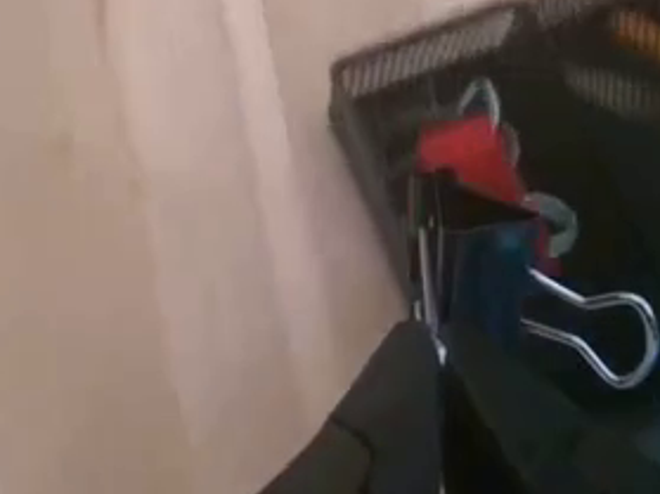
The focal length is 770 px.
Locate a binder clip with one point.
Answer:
[493, 273]

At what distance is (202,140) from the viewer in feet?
0.727

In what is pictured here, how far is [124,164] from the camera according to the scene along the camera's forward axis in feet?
0.720

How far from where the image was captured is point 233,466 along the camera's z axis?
0.204m

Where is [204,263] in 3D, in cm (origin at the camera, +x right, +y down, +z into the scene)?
(-3.4, 0.5, 21.4)

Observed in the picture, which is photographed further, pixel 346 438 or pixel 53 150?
pixel 53 150

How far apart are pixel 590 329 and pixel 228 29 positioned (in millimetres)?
134

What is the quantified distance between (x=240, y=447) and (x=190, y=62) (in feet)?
0.362

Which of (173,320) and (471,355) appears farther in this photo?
(173,320)

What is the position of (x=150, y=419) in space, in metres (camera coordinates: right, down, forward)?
(-0.047, 0.046, 0.206)

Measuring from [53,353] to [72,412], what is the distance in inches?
0.66

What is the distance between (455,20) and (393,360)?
157 millimetres

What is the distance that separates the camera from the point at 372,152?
21.3 cm

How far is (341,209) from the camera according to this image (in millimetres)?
219

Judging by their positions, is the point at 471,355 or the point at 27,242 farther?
the point at 27,242

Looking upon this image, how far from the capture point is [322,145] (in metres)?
0.222

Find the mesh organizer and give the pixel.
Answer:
(587, 1)

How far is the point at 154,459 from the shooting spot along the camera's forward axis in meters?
0.204

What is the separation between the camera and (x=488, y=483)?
70mm
